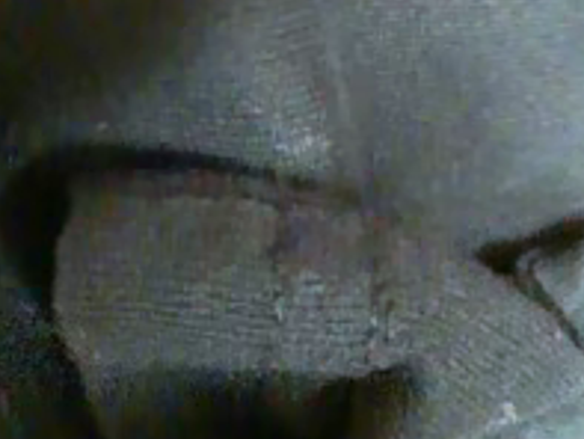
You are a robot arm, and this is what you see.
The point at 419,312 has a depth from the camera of 14.6cm.
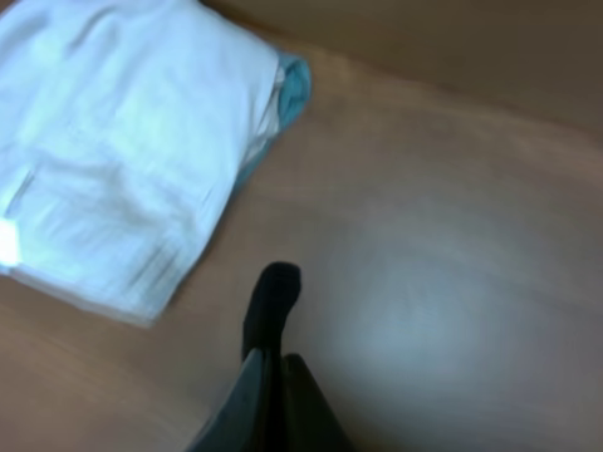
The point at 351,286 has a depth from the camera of 38.6cm.
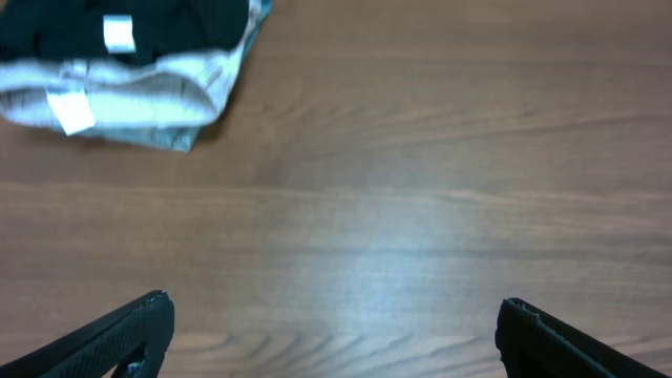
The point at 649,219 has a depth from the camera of 40.9cm.
